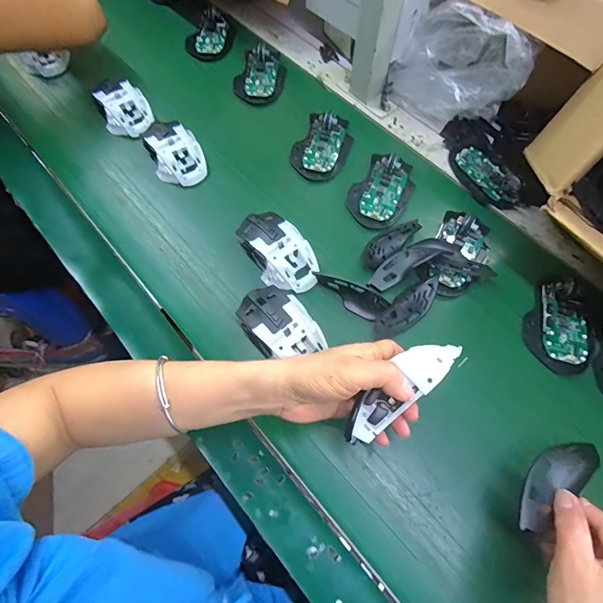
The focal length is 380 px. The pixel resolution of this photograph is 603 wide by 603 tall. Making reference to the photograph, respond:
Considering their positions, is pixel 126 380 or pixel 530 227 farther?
pixel 530 227

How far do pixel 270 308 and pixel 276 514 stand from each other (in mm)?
192

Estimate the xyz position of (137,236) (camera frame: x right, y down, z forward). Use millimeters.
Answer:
(-200, -79, 460)

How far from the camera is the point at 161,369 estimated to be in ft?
1.05

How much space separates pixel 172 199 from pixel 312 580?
0.44 m

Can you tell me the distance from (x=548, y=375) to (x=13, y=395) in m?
0.50

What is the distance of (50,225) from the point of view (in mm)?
461

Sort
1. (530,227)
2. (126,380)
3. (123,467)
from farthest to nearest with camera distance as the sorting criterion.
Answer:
(123,467), (530,227), (126,380)

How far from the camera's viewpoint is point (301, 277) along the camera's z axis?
1.417 ft

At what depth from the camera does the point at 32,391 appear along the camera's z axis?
12.14 inches

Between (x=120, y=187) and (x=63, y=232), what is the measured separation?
8.9 cm

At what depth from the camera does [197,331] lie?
0.41m

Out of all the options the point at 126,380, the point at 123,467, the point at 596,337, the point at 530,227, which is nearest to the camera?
the point at 126,380

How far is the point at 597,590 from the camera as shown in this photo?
0.25 m

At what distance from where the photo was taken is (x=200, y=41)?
23.86 inches

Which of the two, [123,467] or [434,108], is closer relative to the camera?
[434,108]

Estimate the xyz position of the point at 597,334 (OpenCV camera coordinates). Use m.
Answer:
(0.324, 0.036, 0.412)

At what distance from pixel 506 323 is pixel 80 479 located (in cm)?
105.4

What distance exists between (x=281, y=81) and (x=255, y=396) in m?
0.51

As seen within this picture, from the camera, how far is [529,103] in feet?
1.67

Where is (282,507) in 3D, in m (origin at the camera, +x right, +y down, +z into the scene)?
(-0.017, 0.189, 0.344)

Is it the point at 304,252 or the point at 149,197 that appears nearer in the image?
the point at 304,252

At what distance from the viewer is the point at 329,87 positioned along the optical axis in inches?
22.82
